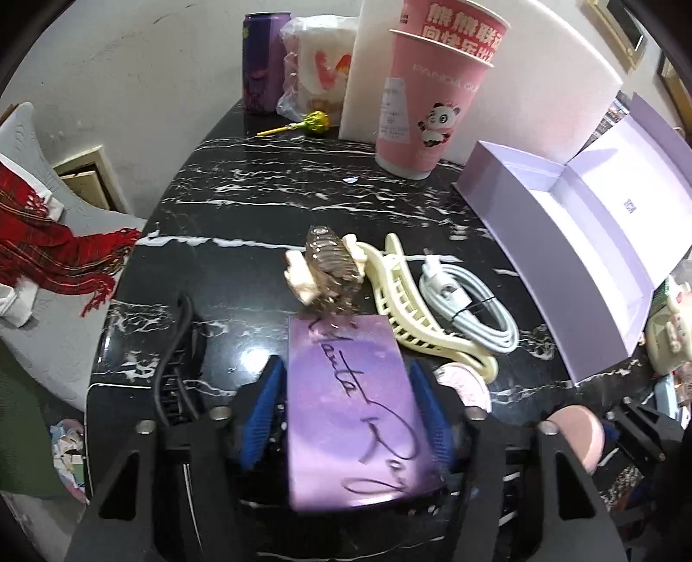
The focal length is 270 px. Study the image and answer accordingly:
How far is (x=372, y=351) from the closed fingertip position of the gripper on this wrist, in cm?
2.2

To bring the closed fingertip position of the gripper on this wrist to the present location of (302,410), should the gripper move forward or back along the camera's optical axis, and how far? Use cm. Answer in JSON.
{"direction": "back", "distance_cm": 4.2}

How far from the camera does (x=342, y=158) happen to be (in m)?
0.23

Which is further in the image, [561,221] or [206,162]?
[561,221]

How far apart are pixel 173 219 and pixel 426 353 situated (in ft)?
0.65

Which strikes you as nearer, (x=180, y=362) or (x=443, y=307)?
(x=180, y=362)

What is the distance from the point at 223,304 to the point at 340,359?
77mm

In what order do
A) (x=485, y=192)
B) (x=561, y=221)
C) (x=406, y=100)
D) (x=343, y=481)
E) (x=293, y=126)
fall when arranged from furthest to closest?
(x=561, y=221) > (x=293, y=126) > (x=485, y=192) > (x=406, y=100) > (x=343, y=481)

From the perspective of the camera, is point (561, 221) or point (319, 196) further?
point (561, 221)

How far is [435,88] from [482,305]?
16.3cm

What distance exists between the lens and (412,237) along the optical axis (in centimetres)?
18.9

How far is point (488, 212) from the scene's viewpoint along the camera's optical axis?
208 mm

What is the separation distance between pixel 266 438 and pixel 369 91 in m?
0.28

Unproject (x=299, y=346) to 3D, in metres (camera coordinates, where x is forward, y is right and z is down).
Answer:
(0.112, -0.020, 0.023)

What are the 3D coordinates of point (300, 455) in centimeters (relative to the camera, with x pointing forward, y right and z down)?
(7.5, -1.5, 5.3)

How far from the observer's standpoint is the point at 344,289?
0.379ft

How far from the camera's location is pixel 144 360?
0.11 m

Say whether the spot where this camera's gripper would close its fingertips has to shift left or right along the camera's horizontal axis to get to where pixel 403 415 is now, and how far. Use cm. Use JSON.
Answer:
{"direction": "right", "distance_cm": 2.2}

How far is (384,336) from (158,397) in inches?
4.11

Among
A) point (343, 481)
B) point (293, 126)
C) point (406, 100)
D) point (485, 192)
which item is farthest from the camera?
point (293, 126)

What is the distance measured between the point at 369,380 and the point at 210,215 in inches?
6.24

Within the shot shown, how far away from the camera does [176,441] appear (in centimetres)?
6.2

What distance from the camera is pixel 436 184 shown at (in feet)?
0.77

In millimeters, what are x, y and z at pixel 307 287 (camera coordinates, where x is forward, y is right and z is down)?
(111, -16, -2)

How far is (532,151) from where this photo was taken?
0.24 metres

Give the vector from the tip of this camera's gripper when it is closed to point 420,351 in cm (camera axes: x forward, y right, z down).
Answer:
(1.0, 4.2, -0.2)

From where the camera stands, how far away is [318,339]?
117 mm
